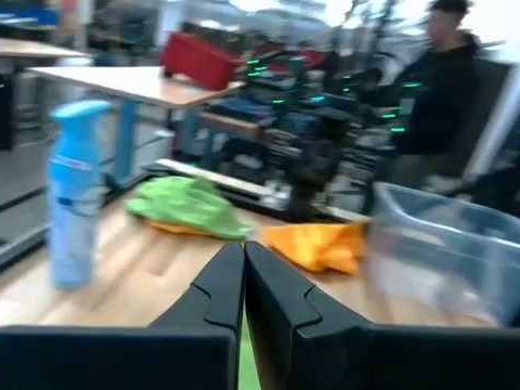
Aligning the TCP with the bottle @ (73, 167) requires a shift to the left.
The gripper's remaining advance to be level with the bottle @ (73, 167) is 28.8 cm.
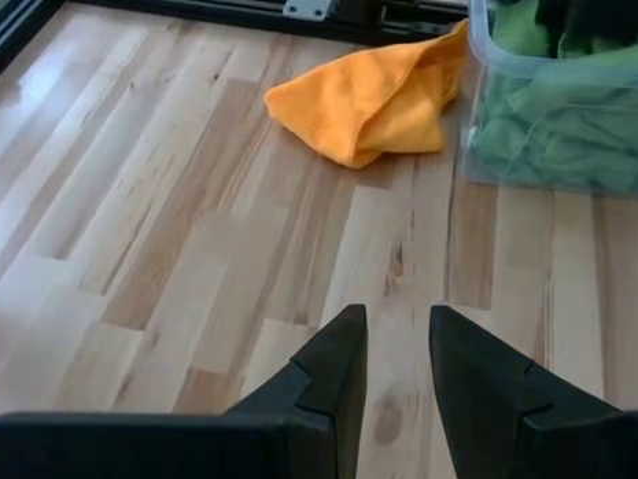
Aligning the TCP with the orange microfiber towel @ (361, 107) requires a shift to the left.
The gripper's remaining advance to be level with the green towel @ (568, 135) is 27.7 cm.
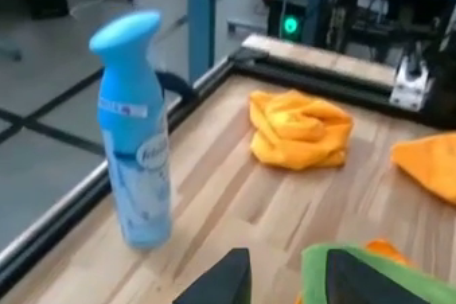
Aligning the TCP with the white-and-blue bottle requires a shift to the left.
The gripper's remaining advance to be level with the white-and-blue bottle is 27.2 cm.
